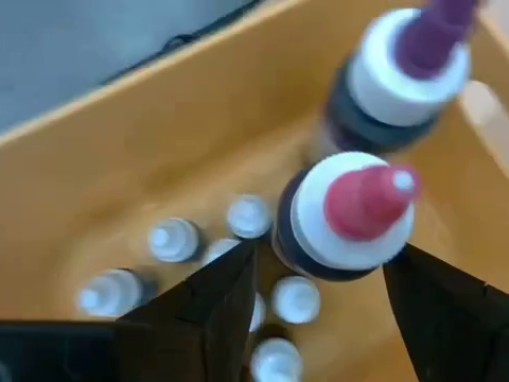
side-to-side offset of the purple-tipped bottle at (x=404, y=64) from fingertips
right 2.0 centimeters

Guess how far the red-tipped bottle at (x=353, y=212) is from the lens.
approx. 6.7 centimeters

image from the wrist: is it up or down to get on the red-tipped bottle at (x=353, y=212)
up

